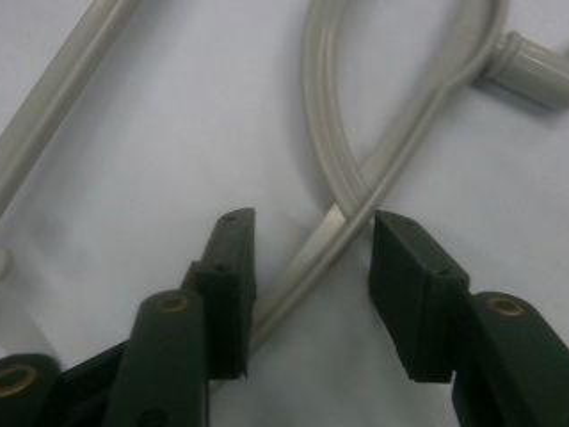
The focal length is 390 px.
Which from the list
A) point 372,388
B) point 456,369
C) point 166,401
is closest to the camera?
point 166,401

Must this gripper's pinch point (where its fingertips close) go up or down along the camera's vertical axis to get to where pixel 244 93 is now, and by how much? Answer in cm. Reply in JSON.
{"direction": "up", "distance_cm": 4.3}

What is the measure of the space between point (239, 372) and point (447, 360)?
0.127 ft

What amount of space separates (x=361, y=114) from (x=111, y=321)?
0.10 m

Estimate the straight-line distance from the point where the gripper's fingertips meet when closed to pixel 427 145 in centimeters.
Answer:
4.5

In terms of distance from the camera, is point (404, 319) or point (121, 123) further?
point (121, 123)

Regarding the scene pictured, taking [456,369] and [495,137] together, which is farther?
[495,137]

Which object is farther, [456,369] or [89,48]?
[89,48]

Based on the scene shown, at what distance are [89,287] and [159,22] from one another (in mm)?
85

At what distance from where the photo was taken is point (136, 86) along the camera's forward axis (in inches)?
4.72

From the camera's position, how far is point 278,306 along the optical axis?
0.11 metres

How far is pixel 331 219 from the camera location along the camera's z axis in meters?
0.11

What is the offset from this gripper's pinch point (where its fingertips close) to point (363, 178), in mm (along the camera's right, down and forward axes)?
(16, -17, 0)

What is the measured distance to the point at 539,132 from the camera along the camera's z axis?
0.378ft

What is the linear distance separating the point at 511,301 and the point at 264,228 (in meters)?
0.07

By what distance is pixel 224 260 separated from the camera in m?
0.07

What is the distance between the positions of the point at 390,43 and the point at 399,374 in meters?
0.10

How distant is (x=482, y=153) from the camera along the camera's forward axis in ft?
0.38

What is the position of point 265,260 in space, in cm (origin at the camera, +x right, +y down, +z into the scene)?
(-0.5, 1.4, 11.1)

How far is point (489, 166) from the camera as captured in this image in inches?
4.48

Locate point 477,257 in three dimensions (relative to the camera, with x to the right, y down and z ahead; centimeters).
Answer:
(5.5, 1.2, 11.0)

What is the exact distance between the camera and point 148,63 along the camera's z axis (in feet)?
0.40

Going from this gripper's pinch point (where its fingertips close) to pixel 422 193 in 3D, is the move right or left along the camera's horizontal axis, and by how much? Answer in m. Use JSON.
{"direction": "right", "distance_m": 0.033}

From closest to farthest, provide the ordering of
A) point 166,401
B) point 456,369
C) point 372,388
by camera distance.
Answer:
point 166,401 < point 456,369 < point 372,388

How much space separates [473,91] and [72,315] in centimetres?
13.6

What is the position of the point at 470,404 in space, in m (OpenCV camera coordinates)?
(0.031, 0.032, 0.064)

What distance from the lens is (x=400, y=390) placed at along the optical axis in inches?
4.13
